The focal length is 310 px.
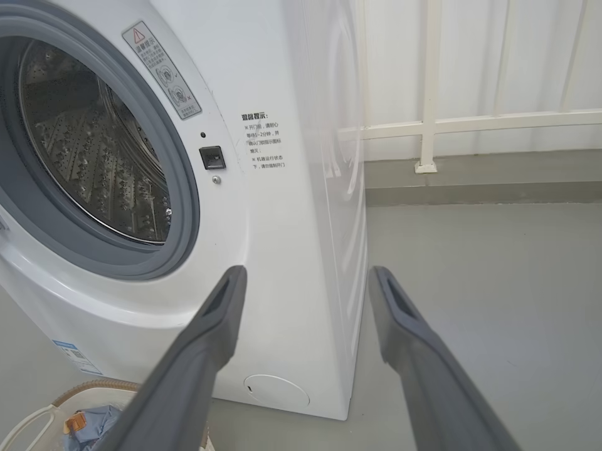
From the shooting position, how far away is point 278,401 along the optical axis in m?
0.478

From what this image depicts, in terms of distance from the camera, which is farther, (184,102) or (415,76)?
(415,76)

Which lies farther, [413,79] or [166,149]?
[413,79]

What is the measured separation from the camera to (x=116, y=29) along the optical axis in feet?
0.803

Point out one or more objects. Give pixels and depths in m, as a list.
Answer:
- white railing (429,118): 0.910 m

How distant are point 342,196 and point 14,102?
1.500 feet

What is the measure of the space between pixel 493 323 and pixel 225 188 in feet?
1.901

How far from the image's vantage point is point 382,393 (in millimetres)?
519

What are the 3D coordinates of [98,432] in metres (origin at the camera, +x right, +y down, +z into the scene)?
(-0.296, 0.303, 0.433)

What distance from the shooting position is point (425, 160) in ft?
3.253

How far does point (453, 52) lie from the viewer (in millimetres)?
832

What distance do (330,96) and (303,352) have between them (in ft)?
0.994

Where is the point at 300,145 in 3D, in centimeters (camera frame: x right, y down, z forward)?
(-0.1, -6.3, 24.3)

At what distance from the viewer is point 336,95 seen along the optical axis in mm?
334

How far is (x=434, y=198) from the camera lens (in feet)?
3.146

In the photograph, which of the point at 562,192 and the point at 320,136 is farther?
the point at 562,192

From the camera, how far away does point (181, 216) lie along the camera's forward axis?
1.103 feet

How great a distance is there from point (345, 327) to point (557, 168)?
90.0 centimetres
